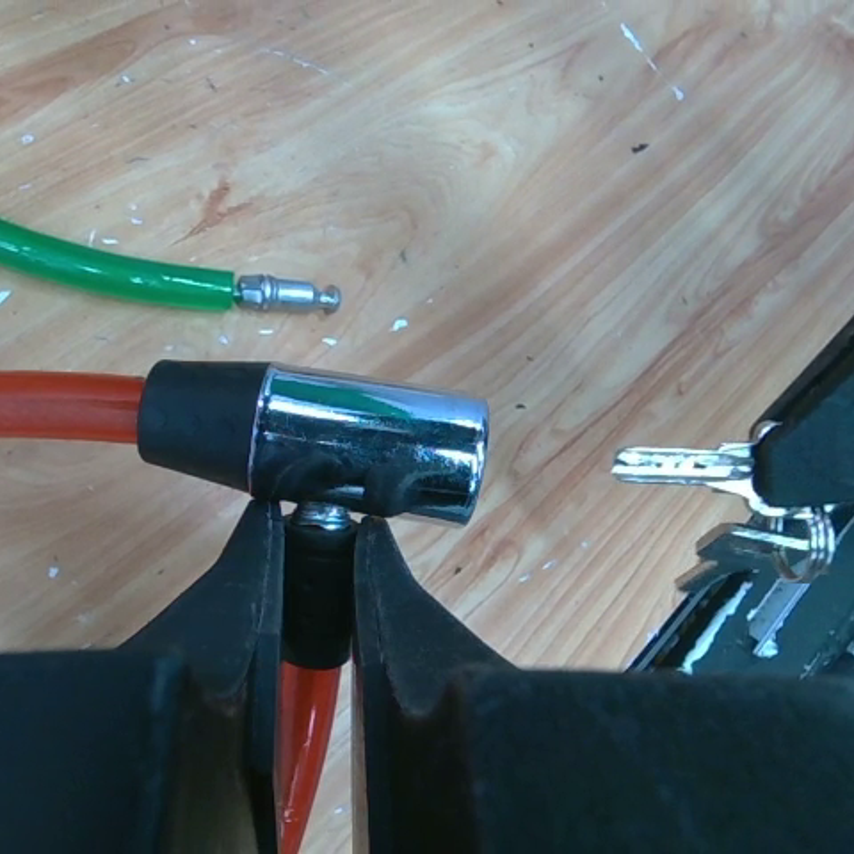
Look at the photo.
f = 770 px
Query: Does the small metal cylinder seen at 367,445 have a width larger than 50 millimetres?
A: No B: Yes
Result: A: No
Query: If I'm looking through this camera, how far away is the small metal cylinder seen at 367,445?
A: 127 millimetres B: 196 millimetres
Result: A: 127 millimetres
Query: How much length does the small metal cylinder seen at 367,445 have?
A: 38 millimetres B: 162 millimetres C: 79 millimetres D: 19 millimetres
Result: A: 38 millimetres
